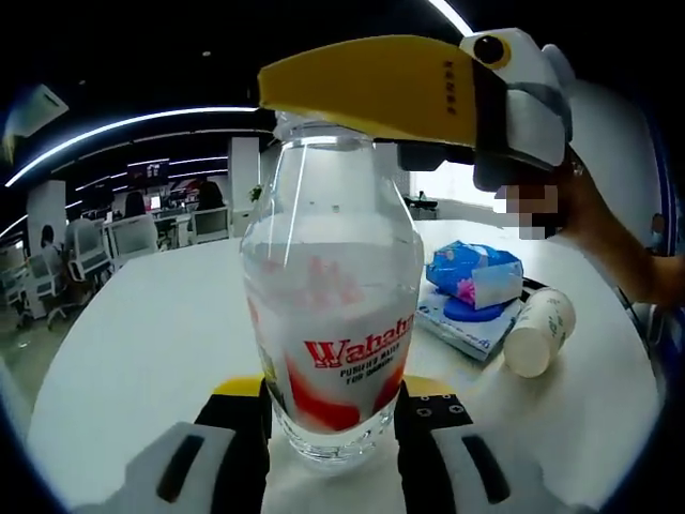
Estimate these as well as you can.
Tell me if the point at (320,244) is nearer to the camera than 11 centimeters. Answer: yes
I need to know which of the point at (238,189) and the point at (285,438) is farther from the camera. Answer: the point at (238,189)
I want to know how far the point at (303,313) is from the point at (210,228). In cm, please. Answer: approx. 253.5 centimeters
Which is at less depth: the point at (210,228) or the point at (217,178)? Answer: the point at (210,228)
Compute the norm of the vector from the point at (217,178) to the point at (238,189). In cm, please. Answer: approx. 62.2 centimeters
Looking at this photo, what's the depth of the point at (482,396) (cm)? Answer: approx. 13.9 centimeters
